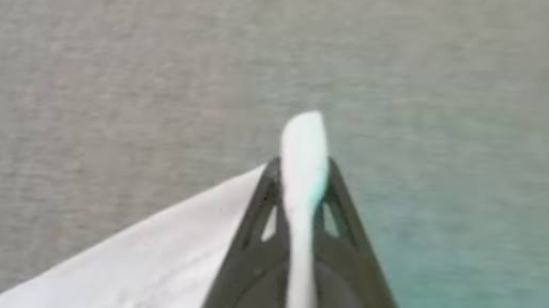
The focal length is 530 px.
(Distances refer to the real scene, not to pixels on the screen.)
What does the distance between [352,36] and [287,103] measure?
2.6 cm

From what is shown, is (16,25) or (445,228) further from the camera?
(16,25)

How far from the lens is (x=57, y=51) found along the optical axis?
0.425 feet

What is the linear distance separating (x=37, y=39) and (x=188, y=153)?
1.99 inches

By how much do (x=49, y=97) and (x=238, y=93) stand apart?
0.143ft

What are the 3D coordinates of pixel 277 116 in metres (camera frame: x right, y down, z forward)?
(0.001, -0.009, 0.122)

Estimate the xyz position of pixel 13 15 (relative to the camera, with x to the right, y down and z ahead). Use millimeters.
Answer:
(-66, -35, 135)

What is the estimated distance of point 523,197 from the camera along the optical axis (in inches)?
4.46

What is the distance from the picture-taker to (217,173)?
116 mm

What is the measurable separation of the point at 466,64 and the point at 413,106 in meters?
0.019

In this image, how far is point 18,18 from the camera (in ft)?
0.441

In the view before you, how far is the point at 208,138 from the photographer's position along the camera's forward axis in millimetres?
119

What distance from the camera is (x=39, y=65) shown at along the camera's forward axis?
12.8 centimetres

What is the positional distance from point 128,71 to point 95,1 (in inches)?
0.98

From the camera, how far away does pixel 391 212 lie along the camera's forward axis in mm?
112

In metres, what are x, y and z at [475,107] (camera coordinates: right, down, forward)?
(0.047, -0.011, 0.123)

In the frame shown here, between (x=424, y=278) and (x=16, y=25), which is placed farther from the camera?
(x=16, y=25)

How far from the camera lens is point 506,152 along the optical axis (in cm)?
11.8

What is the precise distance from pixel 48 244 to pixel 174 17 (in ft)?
0.203

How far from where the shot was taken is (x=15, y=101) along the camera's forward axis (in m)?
0.123
